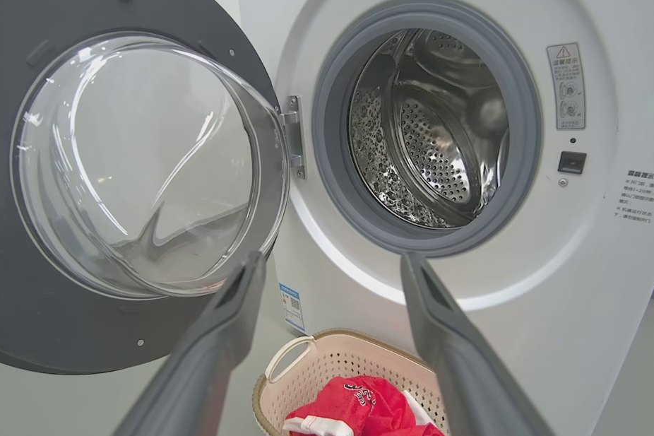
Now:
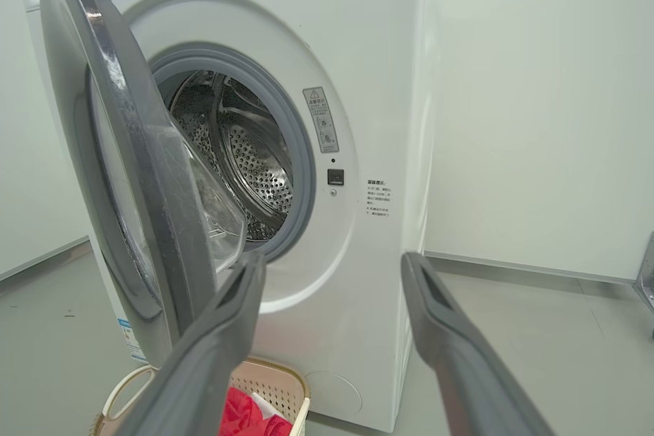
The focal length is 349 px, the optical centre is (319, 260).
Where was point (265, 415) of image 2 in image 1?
[418, 420]
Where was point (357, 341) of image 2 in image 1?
[551, 368]
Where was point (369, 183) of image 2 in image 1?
[630, 175]
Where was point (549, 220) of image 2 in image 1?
out of view
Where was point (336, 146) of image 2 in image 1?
[582, 122]
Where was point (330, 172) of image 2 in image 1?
[564, 155]
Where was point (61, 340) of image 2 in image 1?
hidden
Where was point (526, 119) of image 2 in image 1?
out of view
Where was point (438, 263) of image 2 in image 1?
hidden
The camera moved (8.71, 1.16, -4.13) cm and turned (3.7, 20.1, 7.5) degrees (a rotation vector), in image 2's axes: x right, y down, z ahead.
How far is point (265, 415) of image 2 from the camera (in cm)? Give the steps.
Same point in image 1: (418, 420)
Lens distortion: small
With the camera's turn undone = (418, 420) rotated by (-3.7, -20.1, -7.5) degrees = (315, 434)
Disparity in x = 315 - 265 = 50 px
Pixels from centre = 315 - 319 = -4 px
Depth = (focal length * move right - pixels from centre * move ahead) / disparity = (349 * 8.71 - (-4) * (-4.13)) / 50 = (3039.79 - 16.52) / 50 = 3023.27 / 50 = 60.5 cm
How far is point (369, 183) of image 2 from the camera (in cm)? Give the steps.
Same point in image 1: (630, 175)
Lens distortion: too large to triangulate
Depth by eye ≈ 44.0 cm
